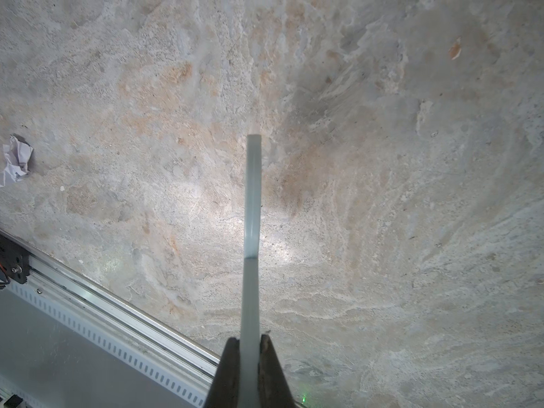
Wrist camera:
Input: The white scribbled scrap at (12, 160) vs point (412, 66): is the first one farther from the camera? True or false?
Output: True.
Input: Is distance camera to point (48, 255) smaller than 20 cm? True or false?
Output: False.
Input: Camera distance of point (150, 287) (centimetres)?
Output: 31.0 cm.
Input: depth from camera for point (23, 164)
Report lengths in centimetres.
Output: 27.4 cm.
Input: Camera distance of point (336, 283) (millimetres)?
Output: 262 mm.
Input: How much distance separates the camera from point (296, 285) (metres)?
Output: 0.271 m.
